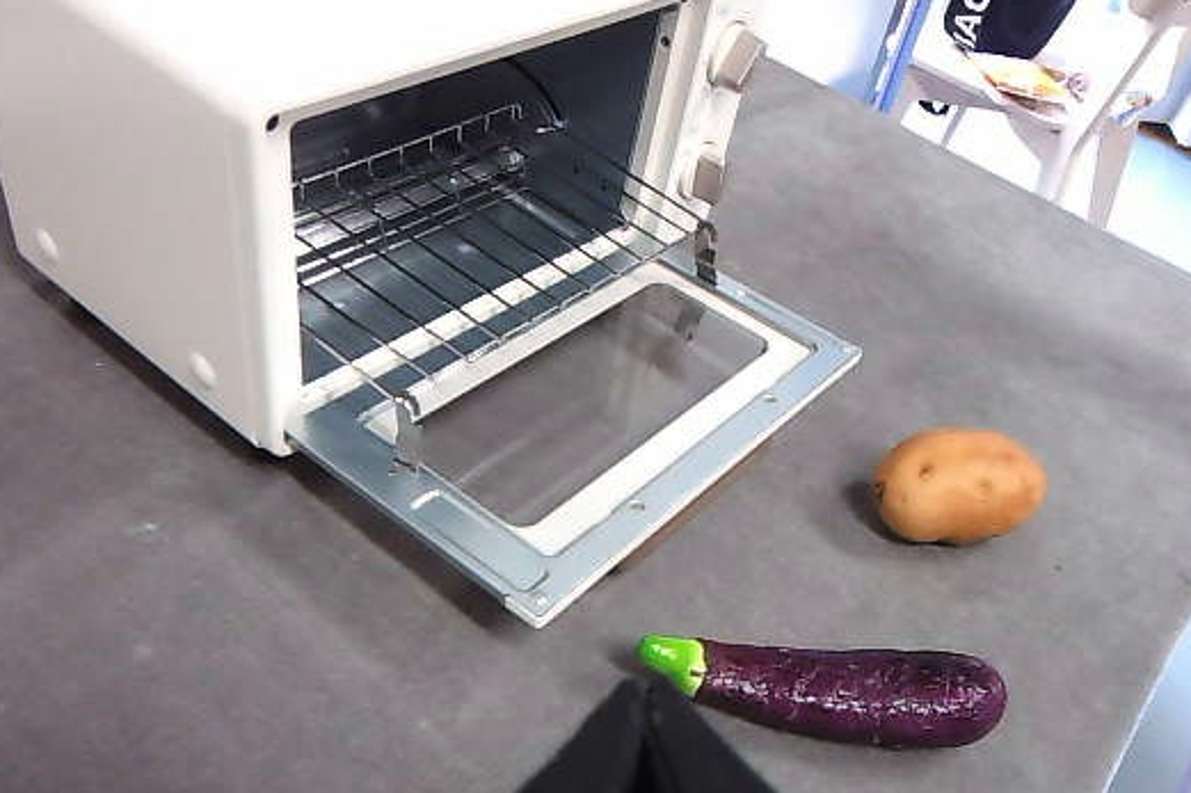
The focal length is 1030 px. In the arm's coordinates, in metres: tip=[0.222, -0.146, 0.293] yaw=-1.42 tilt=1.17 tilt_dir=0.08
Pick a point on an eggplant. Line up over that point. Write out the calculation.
Eggplant: pixel (878, 698)
Spot straight below the gripper: below the picture
Error right in the picture ≈ 0.147 m
Error up in the picture ≈ 0.204 m
Picture right, in the arm's axes = (cos(yaw), sin(yaw)) = (cos(-1.42), sin(-1.42)) = (0.150, -0.989)
Picture up, in the arm's axes = (-sin(yaw), cos(yaw)) = (0.989, 0.150)
Move = error right × picture right + error up × picture up = 0.147 × (0.150, -0.989) + 0.204 × (0.989, 0.150) = (0.224, -0.115) m
Goal = tip + move = (0.222, -0.146) + (0.224, -0.115) = (0.446, -0.261) m
Length of the move = √(0.224² + (-0.115)²) = 0.252 m
Lined up before moving (within 0.02 m)? 0.252 ≥ 0.02, so no
